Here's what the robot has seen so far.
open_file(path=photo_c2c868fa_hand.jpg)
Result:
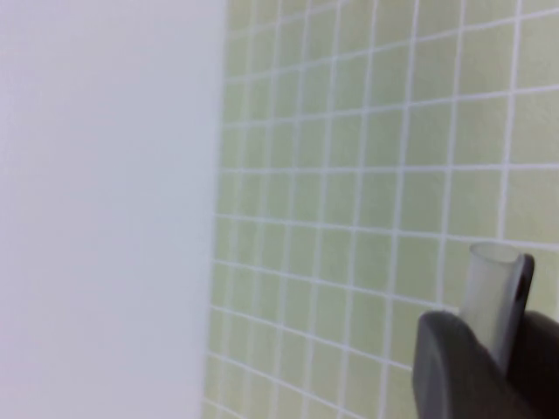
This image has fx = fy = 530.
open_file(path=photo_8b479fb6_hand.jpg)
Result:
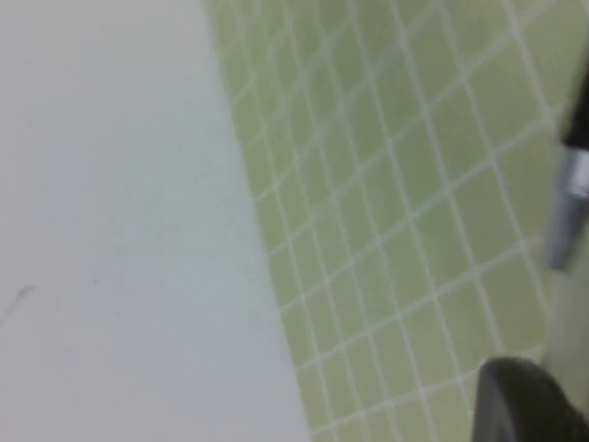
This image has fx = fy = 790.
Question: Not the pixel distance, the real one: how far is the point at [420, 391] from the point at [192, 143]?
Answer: Around 0.311 m.

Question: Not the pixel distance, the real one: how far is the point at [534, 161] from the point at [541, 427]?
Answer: Around 0.300 m.

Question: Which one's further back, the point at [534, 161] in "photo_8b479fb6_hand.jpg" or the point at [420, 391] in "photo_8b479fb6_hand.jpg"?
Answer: The point at [420, 391] in "photo_8b479fb6_hand.jpg".

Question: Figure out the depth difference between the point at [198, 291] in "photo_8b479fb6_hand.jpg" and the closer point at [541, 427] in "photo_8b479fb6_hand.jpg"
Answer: Around 0.545 m.

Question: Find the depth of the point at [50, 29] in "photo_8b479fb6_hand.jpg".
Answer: Around 0.679 m.

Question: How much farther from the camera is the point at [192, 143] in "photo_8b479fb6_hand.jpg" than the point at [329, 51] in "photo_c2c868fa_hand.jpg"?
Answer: 0.192 m.

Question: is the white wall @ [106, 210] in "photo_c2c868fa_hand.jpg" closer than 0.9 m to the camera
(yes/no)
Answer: Yes.

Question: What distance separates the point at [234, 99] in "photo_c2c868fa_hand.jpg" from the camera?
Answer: Around 0.613 m.

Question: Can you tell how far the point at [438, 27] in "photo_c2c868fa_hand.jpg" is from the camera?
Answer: Around 0.403 m.

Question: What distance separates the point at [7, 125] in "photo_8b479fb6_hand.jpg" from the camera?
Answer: Around 0.626 m.

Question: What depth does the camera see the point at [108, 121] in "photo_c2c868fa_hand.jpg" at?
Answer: Around 0.509 m.

